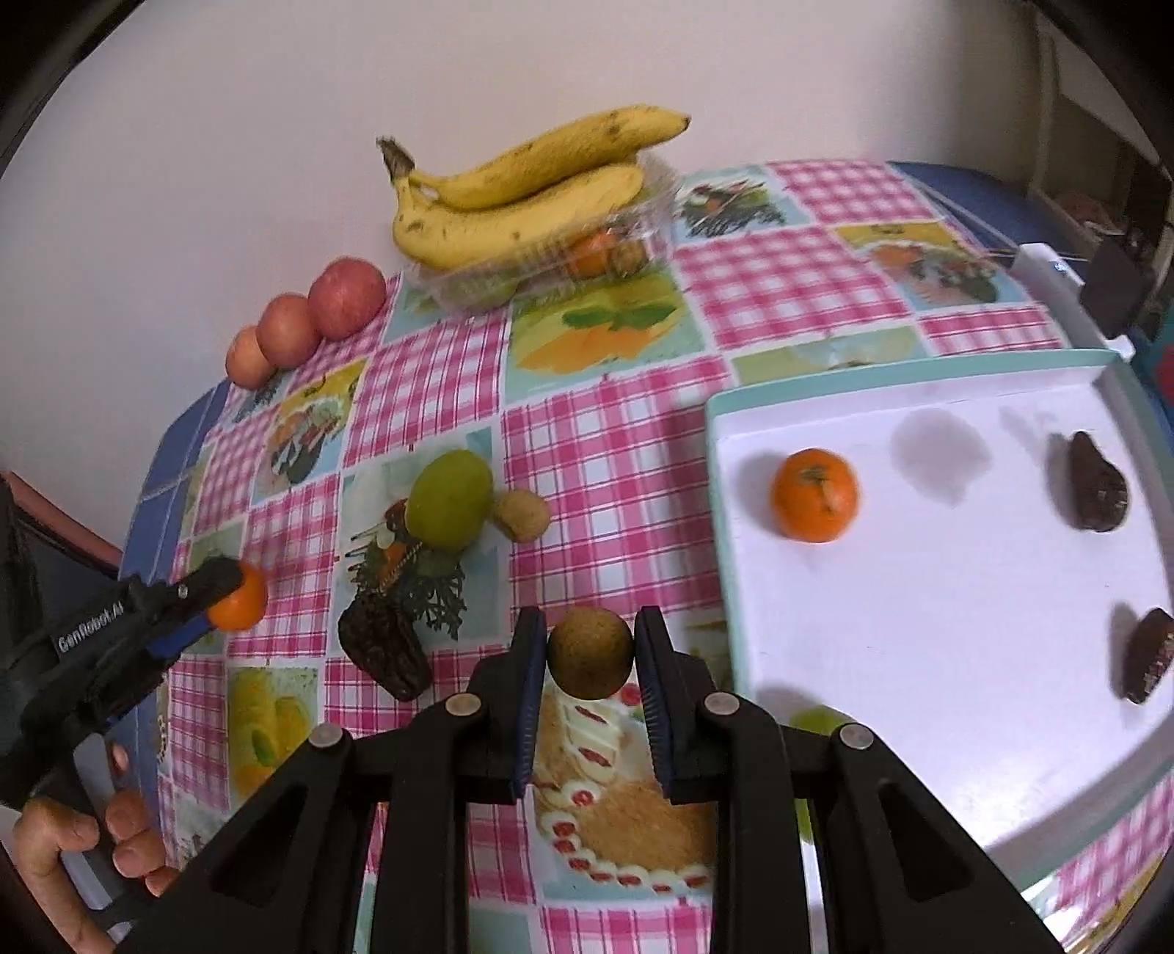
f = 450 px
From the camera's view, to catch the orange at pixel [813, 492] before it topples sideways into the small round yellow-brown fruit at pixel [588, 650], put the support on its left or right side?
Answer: Left.
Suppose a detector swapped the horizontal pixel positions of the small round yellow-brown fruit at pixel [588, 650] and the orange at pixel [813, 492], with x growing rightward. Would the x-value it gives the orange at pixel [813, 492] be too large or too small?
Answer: Too small.
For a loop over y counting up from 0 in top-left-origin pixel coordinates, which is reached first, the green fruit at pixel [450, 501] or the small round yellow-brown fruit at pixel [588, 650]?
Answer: The green fruit.
